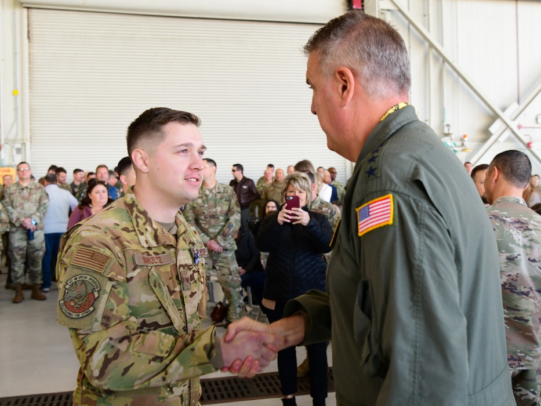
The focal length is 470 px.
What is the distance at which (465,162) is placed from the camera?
11.0 metres

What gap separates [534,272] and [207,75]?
950 cm

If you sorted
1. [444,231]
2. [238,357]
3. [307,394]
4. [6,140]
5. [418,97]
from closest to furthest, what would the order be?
[444,231] → [238,357] → [307,394] → [6,140] → [418,97]

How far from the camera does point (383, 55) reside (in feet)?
4.07

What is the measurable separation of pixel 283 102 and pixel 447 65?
430cm

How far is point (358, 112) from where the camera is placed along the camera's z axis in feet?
4.15

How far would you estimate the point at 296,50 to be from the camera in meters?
11.6

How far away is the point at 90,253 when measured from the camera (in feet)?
4.92

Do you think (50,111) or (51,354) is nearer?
(51,354)

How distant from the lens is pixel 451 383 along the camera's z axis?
0.95 meters

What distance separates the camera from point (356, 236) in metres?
1.13

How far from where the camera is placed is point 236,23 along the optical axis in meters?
11.2

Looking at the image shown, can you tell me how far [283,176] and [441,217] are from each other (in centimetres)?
856

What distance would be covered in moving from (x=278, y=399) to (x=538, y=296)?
1991mm

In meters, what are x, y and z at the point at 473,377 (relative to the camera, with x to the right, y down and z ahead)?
(0.48, 0.41, 1.11)

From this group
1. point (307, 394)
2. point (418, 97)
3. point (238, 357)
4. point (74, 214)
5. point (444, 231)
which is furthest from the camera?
point (418, 97)

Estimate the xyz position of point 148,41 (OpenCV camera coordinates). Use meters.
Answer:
(-2.79, -3.68, 10.73)

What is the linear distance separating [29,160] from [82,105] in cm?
164

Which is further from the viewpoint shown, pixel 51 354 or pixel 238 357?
pixel 51 354

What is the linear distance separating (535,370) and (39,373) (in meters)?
3.90

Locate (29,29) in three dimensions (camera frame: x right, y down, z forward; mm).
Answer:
(-5210, -3747, 10177)

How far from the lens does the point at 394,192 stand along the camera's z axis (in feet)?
3.39

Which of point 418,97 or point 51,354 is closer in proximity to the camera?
point 51,354
